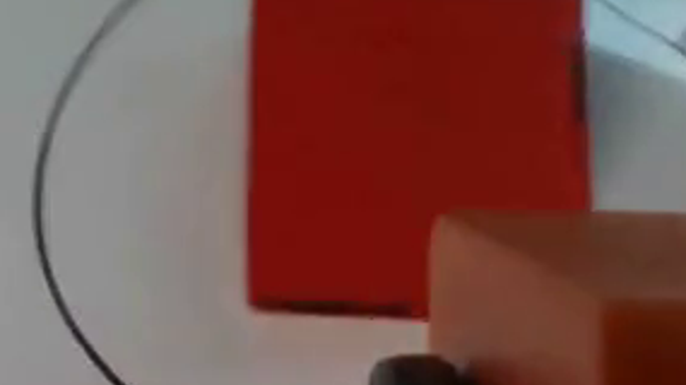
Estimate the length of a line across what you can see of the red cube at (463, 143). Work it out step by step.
Real size ≈ 4.9 cm
Endpoints: (250, 139), (591, 146)
Size in pixels = sqrt((591 - 250)^2 + (146 - 139)^2) = 341 px
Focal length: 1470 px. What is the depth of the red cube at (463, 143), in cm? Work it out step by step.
Depth = focal length * real size / size in pixels = 1470 * 4.9 / 341 = 21.1 cm
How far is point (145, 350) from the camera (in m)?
0.263
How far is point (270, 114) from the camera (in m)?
0.213
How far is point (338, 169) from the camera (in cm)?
21.1
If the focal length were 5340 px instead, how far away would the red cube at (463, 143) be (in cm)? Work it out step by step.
Depth = focal length * real size / size in pixels = 5340 * 4.9 / 341 = 76.7 cm
